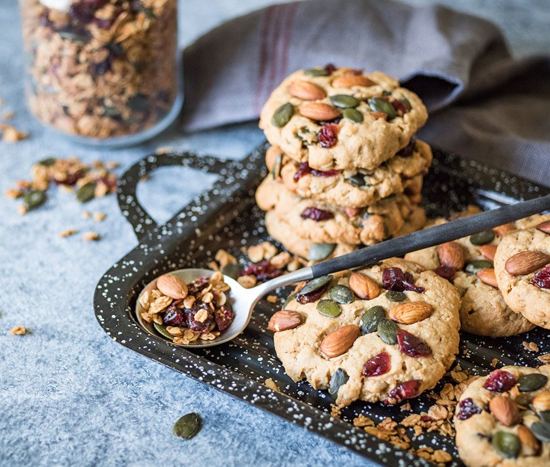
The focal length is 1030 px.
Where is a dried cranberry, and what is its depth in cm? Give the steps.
Pixel: (399, 280)
Opposite edges: (382, 274), (423, 289)
Size in the image = √((423 - 382)² + (289 - 274)²) = 44 px
Physical size ≈ 2.1 cm
Distance from the camera = focal length × physical size / size in the image = 1030 × 2.1 / 44 = 49.2 cm
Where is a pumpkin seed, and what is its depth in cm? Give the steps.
Pixel: (315, 284)
Opposite edges: (298, 293), (332, 276)
Size in the image = √((332 - 298)² + (293 - 276)²) = 38 px
Physical size ≈ 1.7 cm
Distance from the camera = focal length × physical size / size in the image = 1030 × 1.7 / 38 = 46.1 cm
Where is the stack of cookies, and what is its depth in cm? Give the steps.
Pixel: (341, 162)
Opposite edges: (324, 259), (357, 70)
Size in the image = √((357 - 324)² + (259 - 70)²) = 192 px
Physical size ≈ 9.5 cm
Distance from the camera = focal length × physical size / size in the image = 1030 × 9.5 / 192 = 51.0 cm
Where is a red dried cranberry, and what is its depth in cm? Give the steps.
Pixel: (403, 392)
Opposite edges: (384, 402), (420, 382)
Size in the image = √((420 - 384)² + (402 - 382)²) = 41 px
Physical size ≈ 1.8 cm
Distance from the camera = focal length × physical size / size in the image = 1030 × 1.8 / 41 = 45.2 cm
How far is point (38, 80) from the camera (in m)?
0.59
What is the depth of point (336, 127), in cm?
49.7
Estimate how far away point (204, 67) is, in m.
0.66
